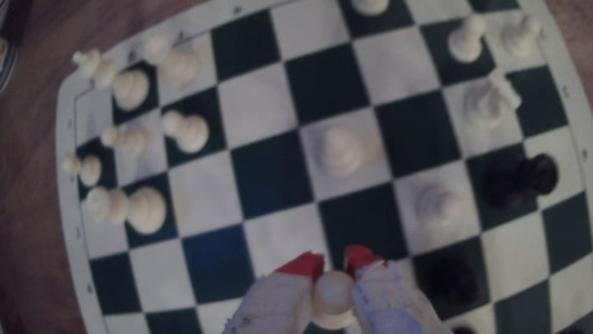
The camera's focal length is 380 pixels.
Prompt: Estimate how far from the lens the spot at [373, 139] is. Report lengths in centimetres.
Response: 17.8 centimetres

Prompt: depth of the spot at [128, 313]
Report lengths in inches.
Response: 7.3 inches

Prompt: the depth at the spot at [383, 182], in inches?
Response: 6.9 inches

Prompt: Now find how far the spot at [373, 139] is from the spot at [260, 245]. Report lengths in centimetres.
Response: 7.4 centimetres

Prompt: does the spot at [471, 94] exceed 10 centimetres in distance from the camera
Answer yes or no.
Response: yes

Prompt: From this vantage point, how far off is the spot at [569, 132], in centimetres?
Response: 16.4 centimetres

